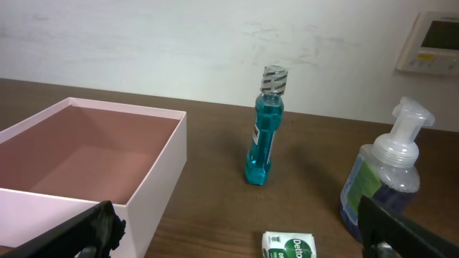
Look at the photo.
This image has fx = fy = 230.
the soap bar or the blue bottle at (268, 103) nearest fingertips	the soap bar
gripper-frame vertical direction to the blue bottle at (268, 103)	down
